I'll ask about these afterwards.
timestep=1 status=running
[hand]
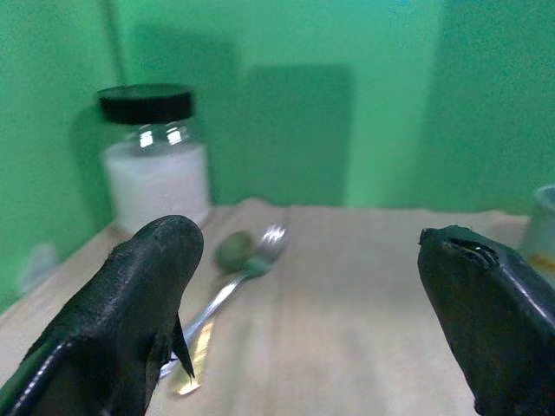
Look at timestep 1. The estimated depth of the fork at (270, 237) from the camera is three hundred ninety millimetres.
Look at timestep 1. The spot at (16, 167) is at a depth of three hundred sixteen millimetres.
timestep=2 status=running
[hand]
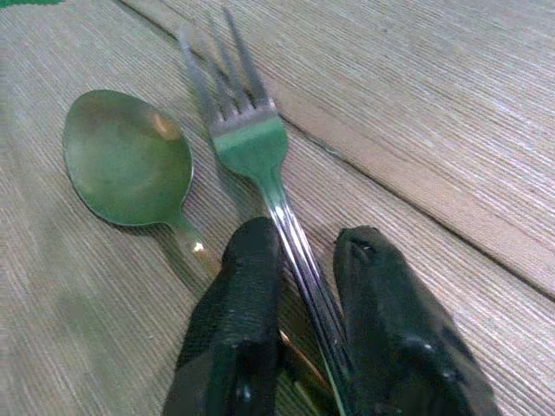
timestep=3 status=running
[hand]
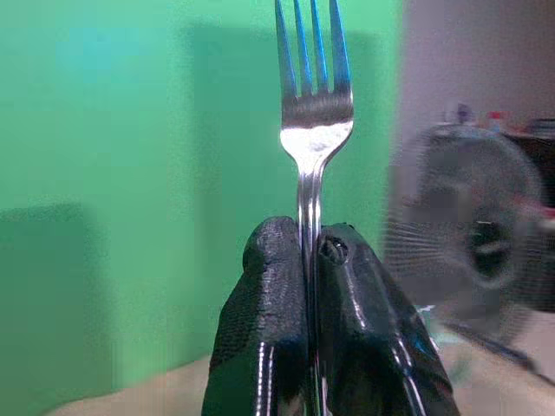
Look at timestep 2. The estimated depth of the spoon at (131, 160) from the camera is one hundred twenty-two millimetres.
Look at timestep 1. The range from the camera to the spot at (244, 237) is three hundred eighty-six millimetres.
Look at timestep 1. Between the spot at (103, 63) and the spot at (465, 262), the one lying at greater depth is the spot at (103, 63).
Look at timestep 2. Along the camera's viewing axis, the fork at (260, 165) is one hundred fifteen millimetres out.
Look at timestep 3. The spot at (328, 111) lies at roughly one hundred fourteen millimetres from the camera.
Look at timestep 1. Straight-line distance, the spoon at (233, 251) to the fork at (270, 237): forty-eight millimetres.
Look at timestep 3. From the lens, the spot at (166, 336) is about three hundred twenty-six millimetres away.
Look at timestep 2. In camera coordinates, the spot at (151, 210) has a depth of one hundred seventeen millimetres.
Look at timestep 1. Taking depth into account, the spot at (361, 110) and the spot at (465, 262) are three hundred sixty-two millimetres apart.
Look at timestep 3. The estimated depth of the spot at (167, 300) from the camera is three hundred eighteen millimetres.
